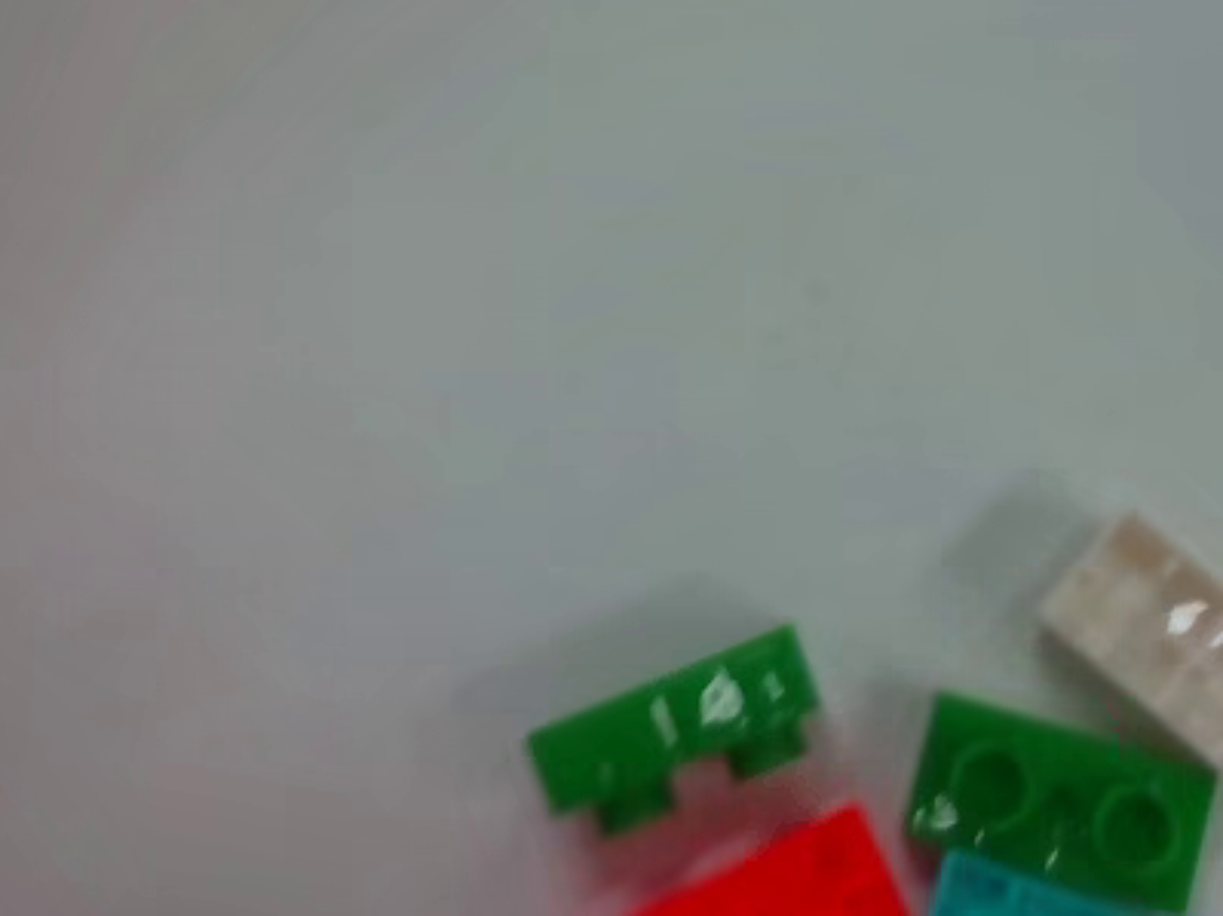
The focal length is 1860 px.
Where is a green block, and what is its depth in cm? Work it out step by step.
Location: (1089, 813)
Edges: (920, 765), (1200, 846)
Apparent size = sqrt((1200 - 920)^2 + (846 - 765)^2) = 291 px
True size: about 3.0 cm
Distance from the camera = focal length * true size / apparent size = 1860 * 3.0 / 291 = 19.2 cm
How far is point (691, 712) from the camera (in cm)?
20.2
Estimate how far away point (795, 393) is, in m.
0.22
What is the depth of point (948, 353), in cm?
22.1
